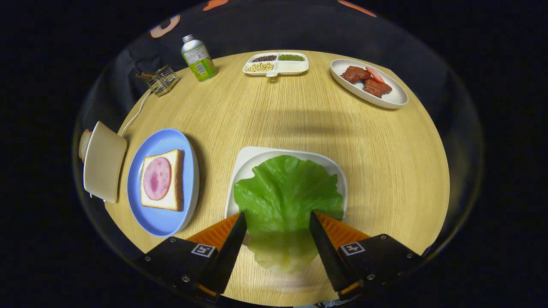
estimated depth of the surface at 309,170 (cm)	15.6
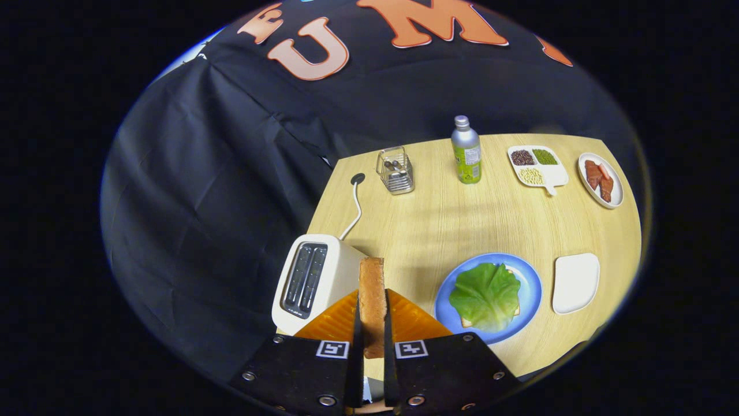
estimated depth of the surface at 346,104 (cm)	64.0
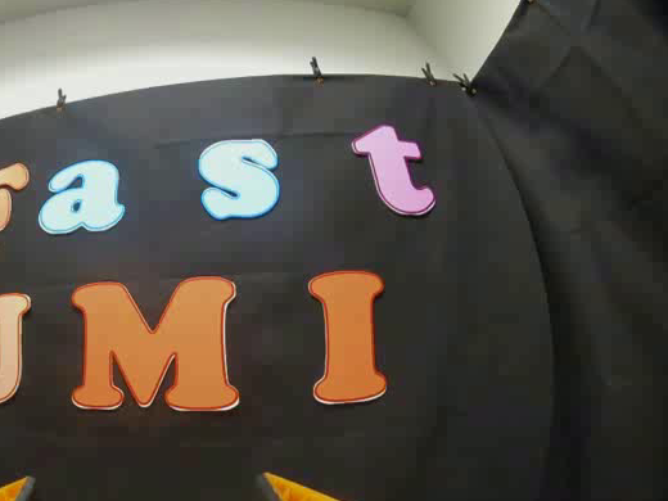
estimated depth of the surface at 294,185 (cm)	98.7
